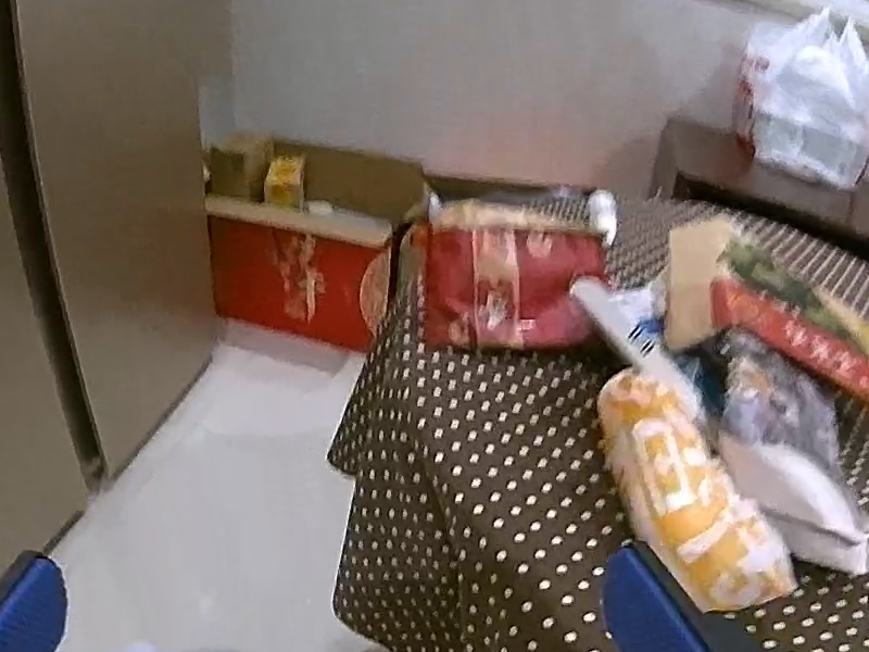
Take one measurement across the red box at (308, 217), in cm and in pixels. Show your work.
Physical size ≈ 44.9 cm
Opposite edges: (284, 330), (324, 147)
Apparent size = √((324 - 284)² + (330 - 147)²) = 187 px
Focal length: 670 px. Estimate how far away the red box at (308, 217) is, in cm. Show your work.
Depth = focal length · physical size / apparent size = 670 · 44.9 / 187 = 160.9 cm
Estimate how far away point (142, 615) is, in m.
0.990
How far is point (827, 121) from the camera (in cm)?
87.5
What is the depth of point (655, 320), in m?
0.356
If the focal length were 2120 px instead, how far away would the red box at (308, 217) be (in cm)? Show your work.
Depth = focal length · physical size / apparent size = 2120 · 44.9 / 187 = 509.0 cm
